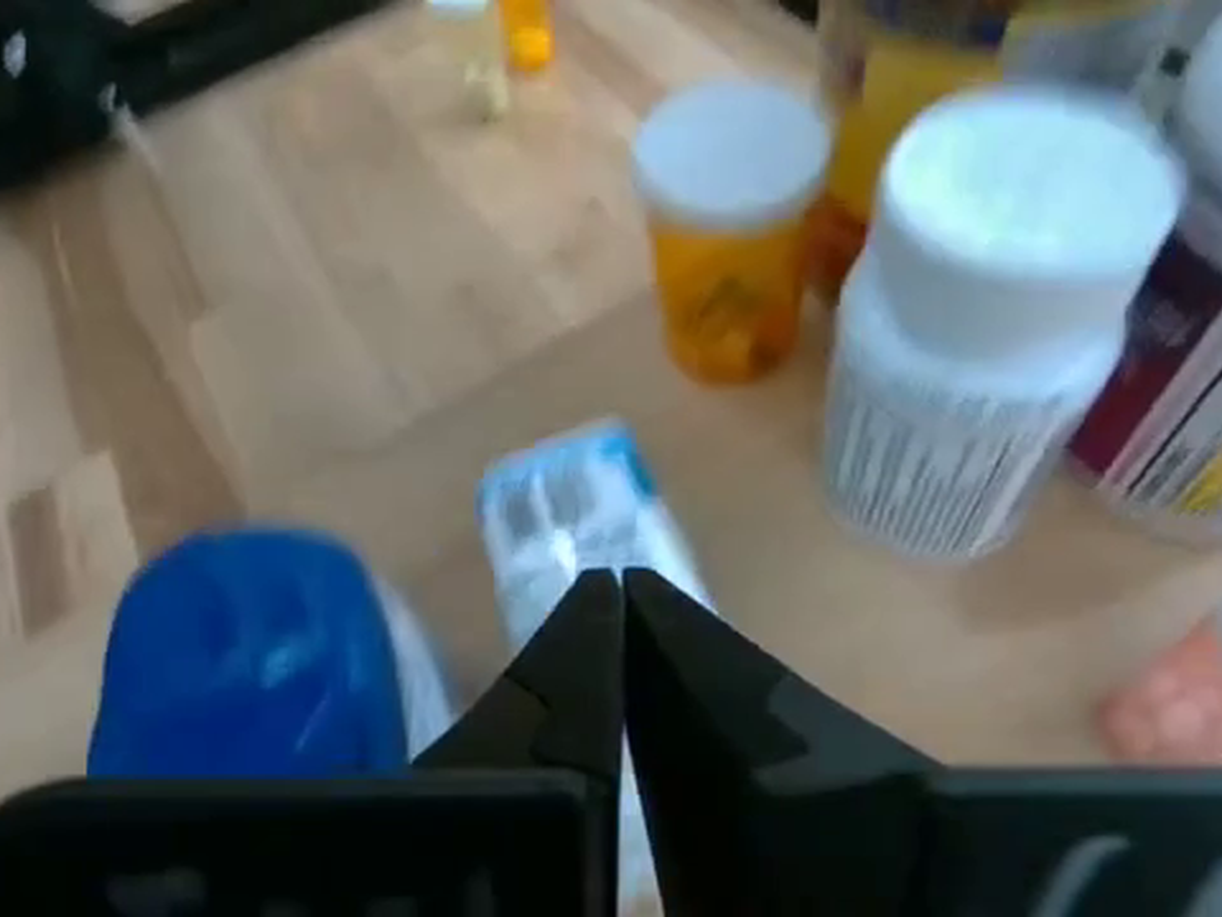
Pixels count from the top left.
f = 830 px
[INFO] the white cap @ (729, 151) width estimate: 43 millimetres
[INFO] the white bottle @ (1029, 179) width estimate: 47 millimetres
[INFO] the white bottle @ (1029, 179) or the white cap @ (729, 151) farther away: the white cap
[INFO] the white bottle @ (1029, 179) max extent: 96 millimetres
